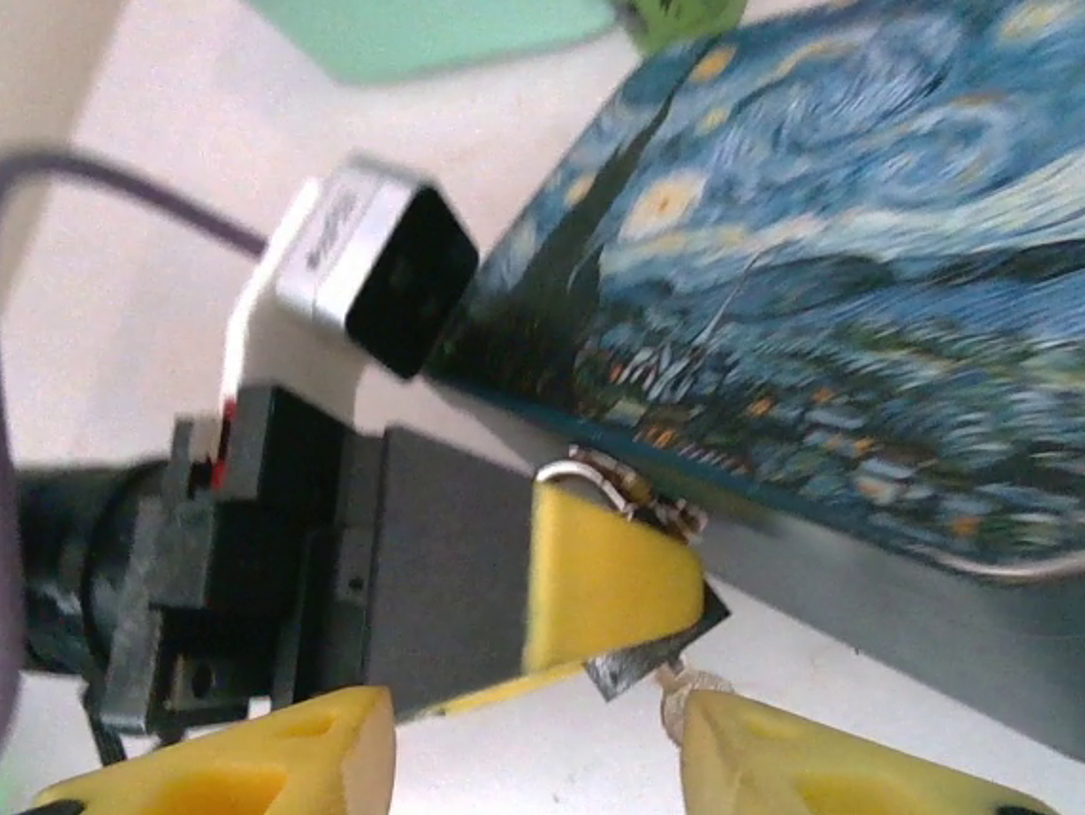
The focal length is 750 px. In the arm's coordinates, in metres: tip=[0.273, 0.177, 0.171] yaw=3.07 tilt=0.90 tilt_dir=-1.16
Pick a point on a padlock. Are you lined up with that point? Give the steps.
Padlock: pixel (651, 657)
Where the gripper would land if it went straight down: (800, 704)
Error right in the image ≈ -0.009 m
Error up in the image ≈ 0.010 m
Image right, in the arm's axes = (cos(yaw), sin(yaw)) = (cos(3.07), sin(3.07)) = (-0.997, 0.072)
Image up, in the arm's axes = (-sin(yaw), cos(yaw)) = (-0.072, -0.997)
Move = error right · image right + error up · image up = -0.009 · (-0.997, 0.072) + 0.010 · (-0.072, -0.997) = (0.008, -0.011) m
Target = tip + move = (0.273, 0.177) + (0.008, -0.011) = (0.281, 0.166) m
Distance to move = √(0.008² + (-0.011)²) = 0.014 m
Lined up (within 0.02 m)? 0.014 < 0.02, so yes
